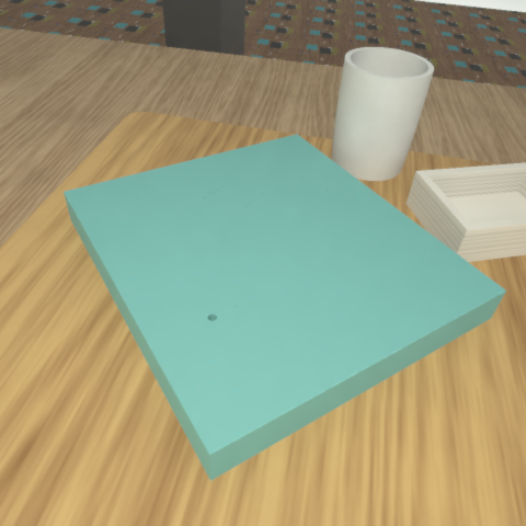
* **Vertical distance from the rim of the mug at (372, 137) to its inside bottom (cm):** 8.5
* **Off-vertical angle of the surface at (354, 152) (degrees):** 3
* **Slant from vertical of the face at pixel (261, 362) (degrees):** 90
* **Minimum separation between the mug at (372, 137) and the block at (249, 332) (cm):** 2.4
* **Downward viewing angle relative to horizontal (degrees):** 42
